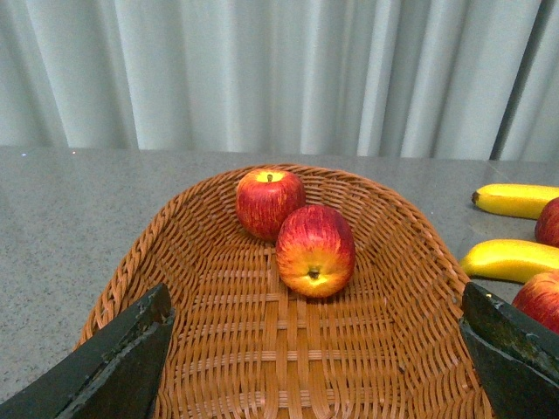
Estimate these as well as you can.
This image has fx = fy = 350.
If someone dragged the long banana seen at (515,200) to the apple seen at (315,246), would that drag bring the object closer to the camera or farther from it?
Answer:
Closer
Based on the photo, is the apple seen at (315,246) narrow enough to grip with fingers that open to 0.12 m?
Answer:
Yes
is the long banana seen at (515,200) left or right of the apple seen at (315,246) in this picture?
Answer:
Right
